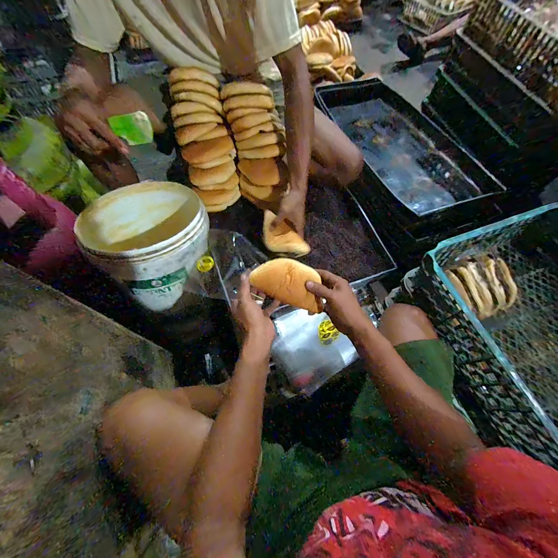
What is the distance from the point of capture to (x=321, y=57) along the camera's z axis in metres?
1.351

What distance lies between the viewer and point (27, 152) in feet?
2.127

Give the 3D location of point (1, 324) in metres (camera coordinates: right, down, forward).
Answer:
(-0.299, 0.049, 0.278)

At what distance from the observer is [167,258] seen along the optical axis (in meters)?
0.599

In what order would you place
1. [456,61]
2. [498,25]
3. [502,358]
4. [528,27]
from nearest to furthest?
[502,358] → [528,27] → [498,25] → [456,61]

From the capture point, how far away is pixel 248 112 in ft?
2.149

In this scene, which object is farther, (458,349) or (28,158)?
(28,158)

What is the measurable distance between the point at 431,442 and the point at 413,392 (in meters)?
0.069

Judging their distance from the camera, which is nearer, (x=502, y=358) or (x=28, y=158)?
(x=502, y=358)

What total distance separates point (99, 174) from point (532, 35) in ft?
4.597

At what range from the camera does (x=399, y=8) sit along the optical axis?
194.2 centimetres

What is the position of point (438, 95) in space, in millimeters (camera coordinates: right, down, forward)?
(761, -875, 1233)

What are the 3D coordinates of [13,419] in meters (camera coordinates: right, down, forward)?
(-0.278, 0.146, 0.270)

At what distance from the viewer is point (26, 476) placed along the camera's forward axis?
26.7 centimetres

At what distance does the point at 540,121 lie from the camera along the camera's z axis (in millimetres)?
902

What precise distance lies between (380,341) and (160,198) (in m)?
0.724

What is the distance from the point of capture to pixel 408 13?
1895 mm

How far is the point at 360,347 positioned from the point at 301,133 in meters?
0.504

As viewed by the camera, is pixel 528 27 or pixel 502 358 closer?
pixel 502 358

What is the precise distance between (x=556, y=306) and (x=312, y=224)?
0.655 meters

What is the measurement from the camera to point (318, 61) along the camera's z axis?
1357 millimetres

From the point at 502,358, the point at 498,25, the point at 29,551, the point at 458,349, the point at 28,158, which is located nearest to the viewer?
the point at 29,551

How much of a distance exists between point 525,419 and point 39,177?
122.0 centimetres
